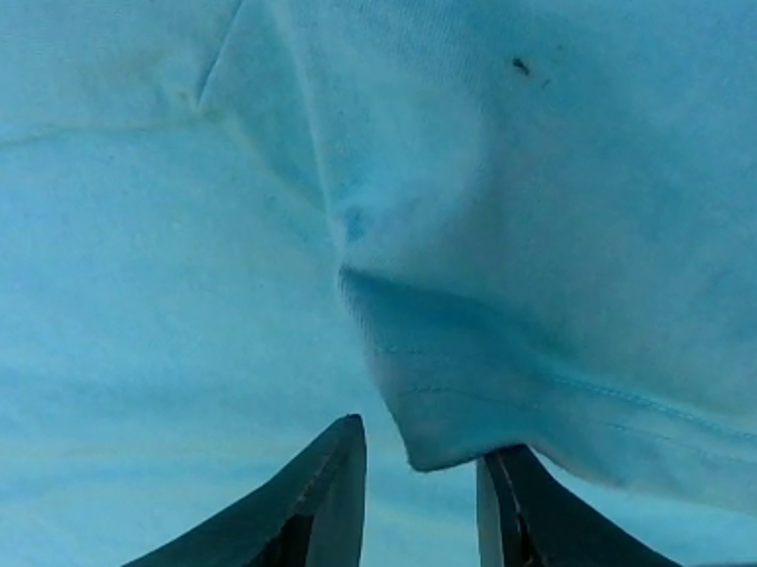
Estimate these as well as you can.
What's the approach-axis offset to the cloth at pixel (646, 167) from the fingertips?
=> ~0.025 m
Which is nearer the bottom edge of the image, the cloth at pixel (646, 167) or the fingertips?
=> the fingertips
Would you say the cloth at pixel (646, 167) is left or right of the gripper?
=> right
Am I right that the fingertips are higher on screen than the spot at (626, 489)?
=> yes
